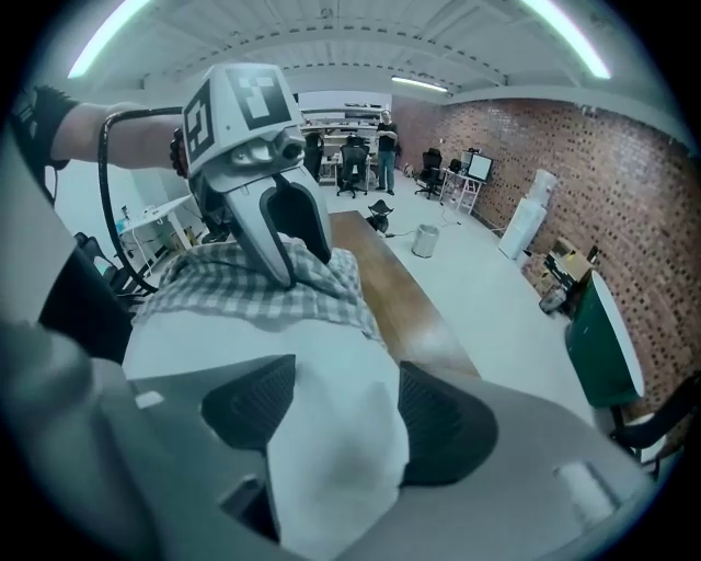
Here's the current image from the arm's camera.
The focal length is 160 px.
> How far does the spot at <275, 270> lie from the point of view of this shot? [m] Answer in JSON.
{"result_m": 0.13}
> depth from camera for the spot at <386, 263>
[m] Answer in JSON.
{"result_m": 0.52}
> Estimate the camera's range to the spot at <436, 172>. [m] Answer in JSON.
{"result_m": 3.02}
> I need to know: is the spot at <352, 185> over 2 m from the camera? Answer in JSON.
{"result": true}
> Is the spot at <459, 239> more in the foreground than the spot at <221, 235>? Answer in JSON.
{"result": false}
